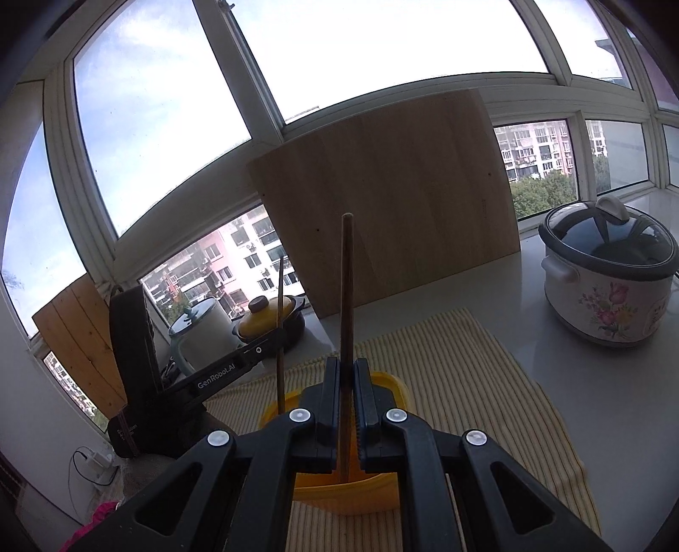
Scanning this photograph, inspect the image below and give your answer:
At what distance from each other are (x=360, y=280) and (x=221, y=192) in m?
0.400

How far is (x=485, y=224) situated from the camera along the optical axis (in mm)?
525

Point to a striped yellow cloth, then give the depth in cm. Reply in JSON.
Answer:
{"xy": [467, 382], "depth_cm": 32.7}

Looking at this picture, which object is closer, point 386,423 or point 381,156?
point 386,423

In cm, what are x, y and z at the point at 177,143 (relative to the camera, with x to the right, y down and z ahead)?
(-43.9, -40.5, 50.9)

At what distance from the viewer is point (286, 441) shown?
0.208 ft

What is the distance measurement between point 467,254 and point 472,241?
3.4 centimetres

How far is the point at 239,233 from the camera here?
2.200 feet

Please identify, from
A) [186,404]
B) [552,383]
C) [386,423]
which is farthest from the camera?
[552,383]

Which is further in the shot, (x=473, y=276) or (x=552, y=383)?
(x=473, y=276)

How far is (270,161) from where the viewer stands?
19.42 inches

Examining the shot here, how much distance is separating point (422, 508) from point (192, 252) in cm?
82.5

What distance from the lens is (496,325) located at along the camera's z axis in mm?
395

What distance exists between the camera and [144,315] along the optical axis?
142 mm

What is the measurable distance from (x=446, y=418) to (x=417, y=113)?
0.557m

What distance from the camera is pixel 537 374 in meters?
0.280

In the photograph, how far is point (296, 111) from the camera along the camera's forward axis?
1.701 feet

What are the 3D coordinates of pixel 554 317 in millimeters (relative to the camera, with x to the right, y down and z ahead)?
(367, 38, 339)
